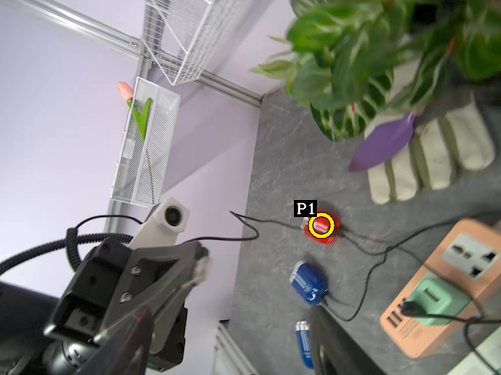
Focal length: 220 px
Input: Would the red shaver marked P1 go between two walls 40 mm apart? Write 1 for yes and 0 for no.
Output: 0
